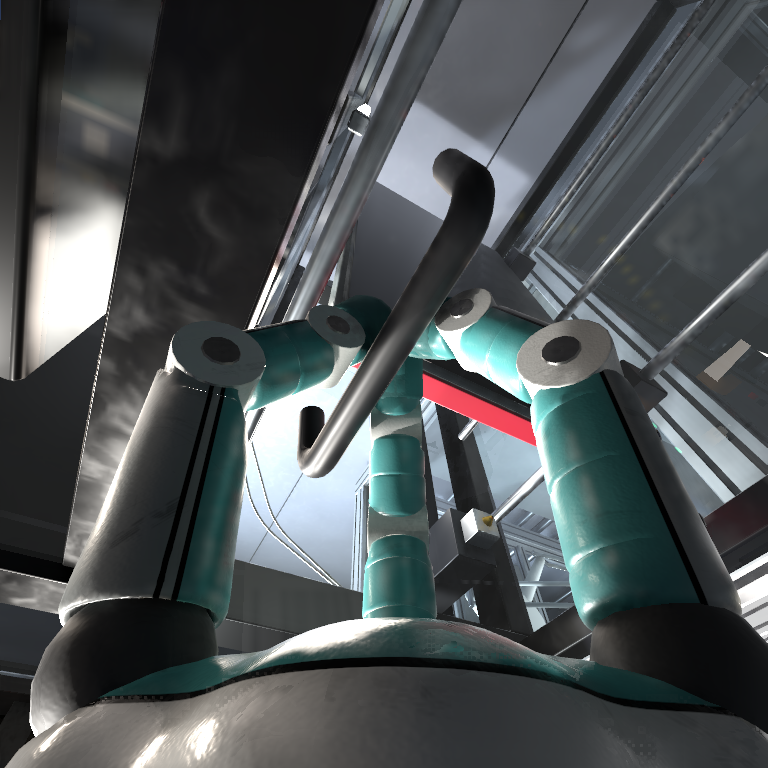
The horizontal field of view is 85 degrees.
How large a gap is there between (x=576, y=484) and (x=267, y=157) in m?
0.15

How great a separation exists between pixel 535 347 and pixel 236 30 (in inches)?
5.55

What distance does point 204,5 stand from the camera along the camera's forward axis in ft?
0.42

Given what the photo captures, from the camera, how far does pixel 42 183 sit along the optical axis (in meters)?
0.15

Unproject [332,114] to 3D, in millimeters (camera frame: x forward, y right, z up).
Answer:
(148, -18, 96)

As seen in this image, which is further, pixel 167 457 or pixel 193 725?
pixel 167 457

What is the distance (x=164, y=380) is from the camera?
0.07 m

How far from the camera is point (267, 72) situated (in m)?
0.14

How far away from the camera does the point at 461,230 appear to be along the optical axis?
0.300ft

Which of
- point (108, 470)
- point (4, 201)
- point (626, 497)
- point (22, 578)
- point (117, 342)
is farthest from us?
point (22, 578)

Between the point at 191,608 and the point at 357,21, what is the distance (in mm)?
166

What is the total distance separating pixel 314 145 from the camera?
5.98 inches

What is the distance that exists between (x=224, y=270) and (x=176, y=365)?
0.12m

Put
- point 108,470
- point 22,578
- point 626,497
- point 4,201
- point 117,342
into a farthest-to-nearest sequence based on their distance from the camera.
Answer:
point 22,578
point 108,470
point 117,342
point 4,201
point 626,497

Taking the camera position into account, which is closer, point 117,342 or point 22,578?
point 117,342

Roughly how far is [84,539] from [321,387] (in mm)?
270

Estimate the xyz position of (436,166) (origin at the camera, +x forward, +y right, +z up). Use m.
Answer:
(0.113, 0.014, 0.059)

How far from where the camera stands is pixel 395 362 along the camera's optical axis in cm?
11.0

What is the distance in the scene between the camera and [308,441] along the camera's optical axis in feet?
0.48

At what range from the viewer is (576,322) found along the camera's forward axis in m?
0.08

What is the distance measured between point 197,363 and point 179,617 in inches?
1.66

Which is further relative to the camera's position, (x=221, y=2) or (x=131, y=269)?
(x=131, y=269)

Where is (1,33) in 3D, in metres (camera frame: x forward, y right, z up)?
(0.123, -0.114, 0.104)
